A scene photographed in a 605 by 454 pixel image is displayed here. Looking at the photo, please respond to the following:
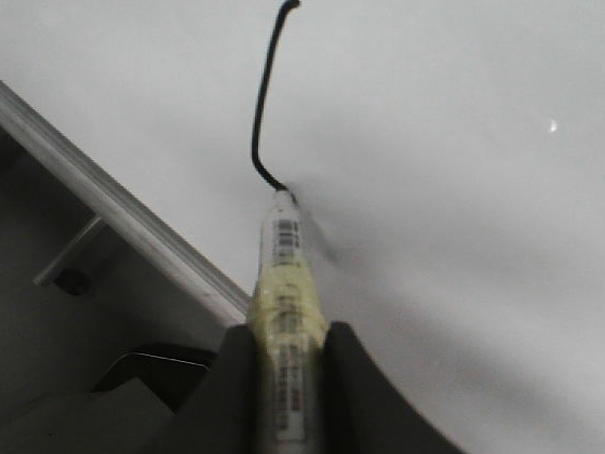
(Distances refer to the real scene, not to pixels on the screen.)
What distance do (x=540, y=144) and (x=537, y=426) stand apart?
8.7cm

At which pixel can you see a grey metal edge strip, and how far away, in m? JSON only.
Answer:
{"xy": [97, 191], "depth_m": 0.229}

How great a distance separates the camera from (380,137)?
0.160 metres

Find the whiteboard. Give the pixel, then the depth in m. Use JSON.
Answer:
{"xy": [485, 137], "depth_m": 0.145}

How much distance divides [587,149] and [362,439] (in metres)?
0.100

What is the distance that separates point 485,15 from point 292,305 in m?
0.088

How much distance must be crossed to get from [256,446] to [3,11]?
0.221 m

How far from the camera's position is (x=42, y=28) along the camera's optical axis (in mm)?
218

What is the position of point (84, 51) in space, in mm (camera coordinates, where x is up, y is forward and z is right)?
(70, 210, -86)

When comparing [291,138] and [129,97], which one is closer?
[291,138]

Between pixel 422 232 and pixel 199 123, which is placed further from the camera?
pixel 199 123

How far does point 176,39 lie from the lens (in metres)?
0.186

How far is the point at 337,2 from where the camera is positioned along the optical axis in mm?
153

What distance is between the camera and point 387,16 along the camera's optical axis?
14.8 centimetres

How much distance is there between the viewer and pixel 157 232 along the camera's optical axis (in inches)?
8.66

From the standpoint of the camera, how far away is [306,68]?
6.49 inches

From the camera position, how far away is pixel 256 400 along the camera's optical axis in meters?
0.096

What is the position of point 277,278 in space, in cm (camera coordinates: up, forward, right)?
(-1.2, 12.7, -0.6)

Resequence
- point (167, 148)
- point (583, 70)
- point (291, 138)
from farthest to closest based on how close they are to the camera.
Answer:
point (167, 148) → point (291, 138) → point (583, 70)

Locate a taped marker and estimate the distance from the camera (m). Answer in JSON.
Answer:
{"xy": [285, 268], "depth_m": 0.130}
